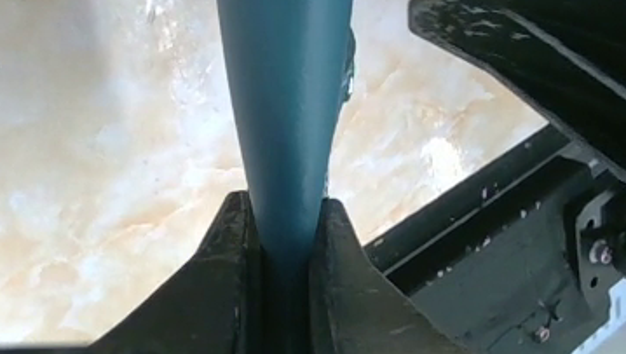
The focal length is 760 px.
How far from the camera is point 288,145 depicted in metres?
0.102

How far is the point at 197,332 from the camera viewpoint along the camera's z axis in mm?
82

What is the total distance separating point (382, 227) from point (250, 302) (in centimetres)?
22.4

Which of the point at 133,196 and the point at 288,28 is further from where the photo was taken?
the point at 133,196

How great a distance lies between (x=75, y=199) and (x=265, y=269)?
0.458 ft

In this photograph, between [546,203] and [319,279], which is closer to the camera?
[319,279]

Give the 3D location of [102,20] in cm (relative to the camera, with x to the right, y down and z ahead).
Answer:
(-6.3, -4.7, 21.9)

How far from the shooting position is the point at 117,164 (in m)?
0.240

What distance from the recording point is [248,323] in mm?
102

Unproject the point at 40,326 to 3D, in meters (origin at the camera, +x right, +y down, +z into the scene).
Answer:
(-0.089, 0.049, 0.246)

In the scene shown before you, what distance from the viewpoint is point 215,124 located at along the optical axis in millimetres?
255

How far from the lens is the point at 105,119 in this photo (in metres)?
0.231

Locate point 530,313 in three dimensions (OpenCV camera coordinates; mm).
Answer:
(114, 71, 406)

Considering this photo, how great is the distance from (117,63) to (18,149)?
0.127 ft

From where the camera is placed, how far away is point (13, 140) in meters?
0.217

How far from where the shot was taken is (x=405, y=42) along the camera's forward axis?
0.955ft

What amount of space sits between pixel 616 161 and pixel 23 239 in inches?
6.71

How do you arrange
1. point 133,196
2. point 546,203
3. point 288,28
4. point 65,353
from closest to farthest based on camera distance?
point 65,353, point 288,28, point 133,196, point 546,203

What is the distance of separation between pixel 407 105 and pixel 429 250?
0.078m

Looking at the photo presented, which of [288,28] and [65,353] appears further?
[288,28]

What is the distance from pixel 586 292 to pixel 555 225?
54mm

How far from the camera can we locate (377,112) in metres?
0.297

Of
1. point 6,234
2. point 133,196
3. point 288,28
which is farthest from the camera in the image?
point 133,196
